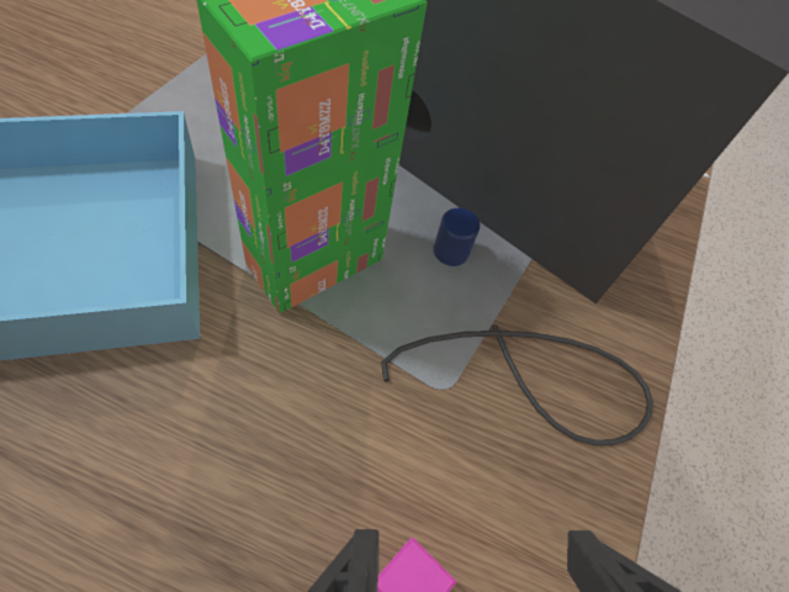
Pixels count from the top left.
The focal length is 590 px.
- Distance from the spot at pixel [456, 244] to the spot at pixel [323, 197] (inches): 4
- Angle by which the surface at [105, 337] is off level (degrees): 90
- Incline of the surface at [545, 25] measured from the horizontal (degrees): 90
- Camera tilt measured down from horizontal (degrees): 59
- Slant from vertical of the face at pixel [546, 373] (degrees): 90
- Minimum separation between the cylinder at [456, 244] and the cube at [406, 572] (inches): 6
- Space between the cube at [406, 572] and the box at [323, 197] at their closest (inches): 5
